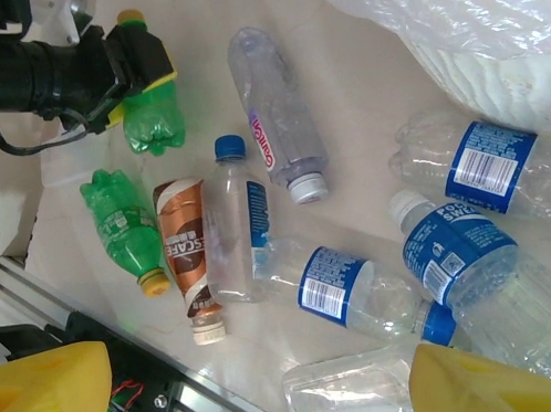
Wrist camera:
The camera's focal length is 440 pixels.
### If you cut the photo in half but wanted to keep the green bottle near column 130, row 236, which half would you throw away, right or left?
right

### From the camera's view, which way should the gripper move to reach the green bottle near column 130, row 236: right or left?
left

